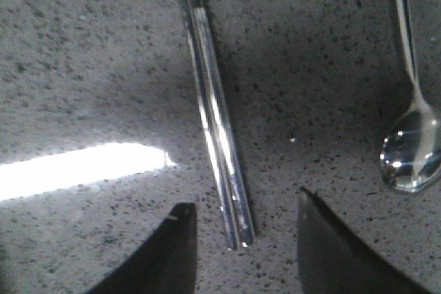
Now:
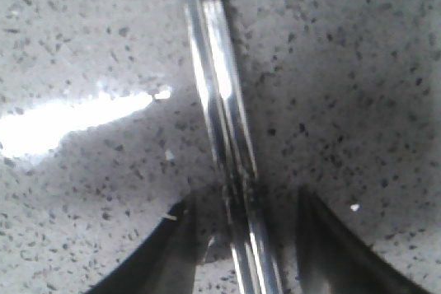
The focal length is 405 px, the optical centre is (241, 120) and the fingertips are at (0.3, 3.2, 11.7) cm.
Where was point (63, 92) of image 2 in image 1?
[108, 66]
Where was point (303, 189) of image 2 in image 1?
[258, 127]
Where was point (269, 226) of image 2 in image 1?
[237, 155]
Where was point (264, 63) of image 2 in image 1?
[231, 46]
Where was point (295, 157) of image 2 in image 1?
[252, 106]
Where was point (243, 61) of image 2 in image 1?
[218, 45]
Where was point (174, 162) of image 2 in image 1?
[175, 111]
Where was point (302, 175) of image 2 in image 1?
[257, 118]
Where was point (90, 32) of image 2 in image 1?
[126, 28]
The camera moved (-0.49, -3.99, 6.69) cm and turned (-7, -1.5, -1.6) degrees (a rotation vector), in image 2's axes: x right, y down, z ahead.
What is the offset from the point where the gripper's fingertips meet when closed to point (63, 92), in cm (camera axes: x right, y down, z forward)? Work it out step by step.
In image 1: (108, 66)
Lens distortion: small
With the camera's turn undone = (108, 66) rotated by (7, 1.5, 1.6) degrees = (119, 12)
Parallax in y = 12 - 92 = -80 px
Pixels from centre = 12 - 120 = -108 px
Depth = (focal length * move down - pixels from centre * move ahead) / parallax = (405 * (-3.99) - (-108) * 6.69) / (-80) = (-1615.95 - (-722.52)) / (-80) = -893.43 / (-80) = 11.2 cm
Right of the camera = (x - centre x) * depth / focal length = (63 - 241) * 11.2 / 405 = -4.9 cm
Down from the camera = (y - centre y) * depth / focal length = (92 - 120) * 11.2 / 405 = -0.8 cm
Offset = (right, down, depth) - fingertips = (-4.9, -0.8, 11.2) - (0.3, 3.2, 11.7) = (-5.2, -4.0, -0.5) cm
If I closed now, would that point be between the fingertips? no
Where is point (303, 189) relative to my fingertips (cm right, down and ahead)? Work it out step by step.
In image 1: (258, 127)
Lens distortion: small
With the camera's turn undone = (258, 127) rotated by (7, 1.5, 1.6) degrees = (269, 78)
Parallax in y = 78 - 189 = -111 px
Pixels from centre = 78 - 120 = -42 px
Depth = (focal length * move down - pixels from centre * move ahead) / parallax = (405 * (-3.99) - (-42) * 6.69) / (-111) = (-1615.95 - (-280.98)) / (-111) = -1334.97 / (-111) = 12.0 cm
Right of the camera = (x - centre x) * depth / focal length = (303 - 241) * 12.0 / 405 = 1.8 cm
Down from the camera = (y - centre y) * depth / focal length = (189 - 120) * 12.0 / 405 = 2.0 cm
Offset = (right, down, depth) - fingertips = (1.8, 2.0, 12.0) - (0.3, 3.2, 11.7) = (1.5, -1.2, 0.3) cm
If I closed now, would that point be between the fingertips? maybe
